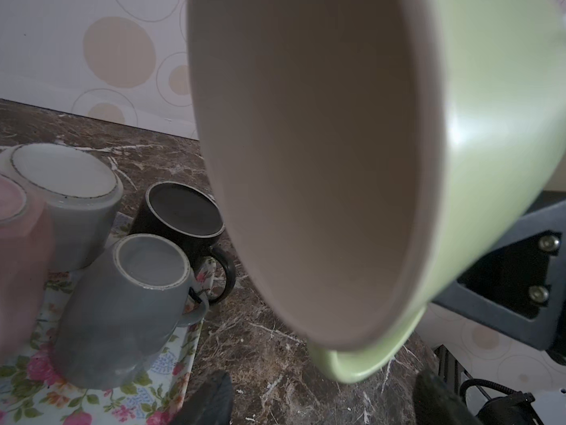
Prompt: During a right-to-left gripper sweep in the camera's view, is the white cup located at (77, 186) reached before or after the gripper's present spot?
Response: after

Prompt: If an editor dragged the two together until they overlapped, respecting occlusion by depth, which of the white cup located at (77, 186) or the pink cup located at (8, 259) would stay fully visible?
Response: the pink cup

Prompt: Treating the image as a 2D array with row 0 at the bottom, is the white cup located at (77, 186) in a higher-numbered row than the pink cup located at (8, 259)?
Response: yes

Prompt: Swinging the camera left or right would put the white cup located at (77, 186) farther from the centre of view. Which is it?
Response: right

Prompt: Which side of the pink cup located at (8, 259) would I tap, right or left as seen in the image, to move it closer to the black mug located at (179, 214)?
Response: left

Prompt: If the black mug located at (179, 214) started tipping sideways toward the pink cup located at (8, 259), which side of the black mug located at (179, 214), right or left as the camera sees it, would need a brace?
Response: left

